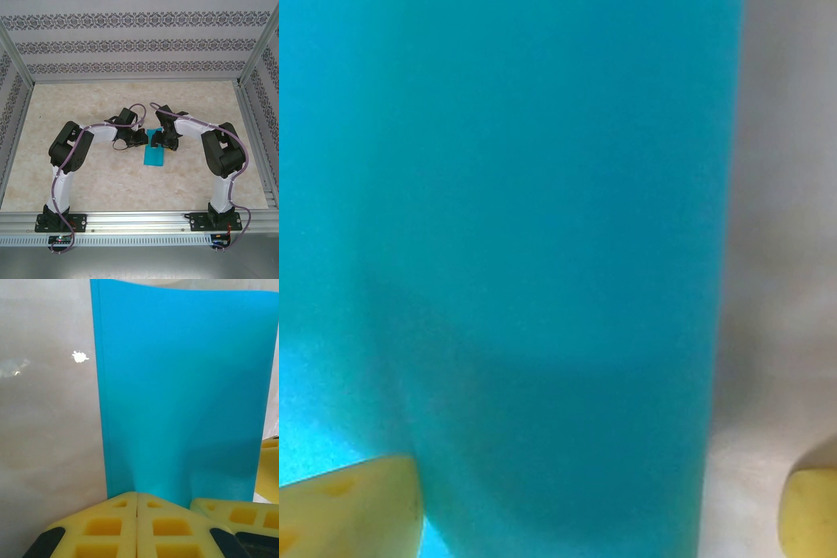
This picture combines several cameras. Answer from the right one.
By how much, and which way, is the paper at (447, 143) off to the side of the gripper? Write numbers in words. nineteen millimetres to the left
